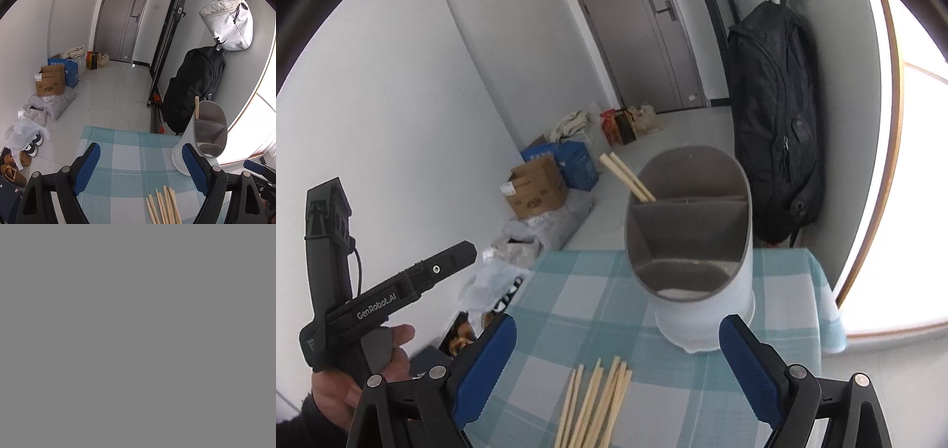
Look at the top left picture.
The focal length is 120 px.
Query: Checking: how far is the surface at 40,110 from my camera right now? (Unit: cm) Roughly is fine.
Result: ~74 cm.
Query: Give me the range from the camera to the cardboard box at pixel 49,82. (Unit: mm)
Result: ~754 mm.
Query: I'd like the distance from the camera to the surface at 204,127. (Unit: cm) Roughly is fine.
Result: ~24 cm.
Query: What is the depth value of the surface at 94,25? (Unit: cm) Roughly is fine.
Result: ~171 cm.
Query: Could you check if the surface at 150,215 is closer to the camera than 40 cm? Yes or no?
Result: Yes.
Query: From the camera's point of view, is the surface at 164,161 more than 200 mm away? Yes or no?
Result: Yes.
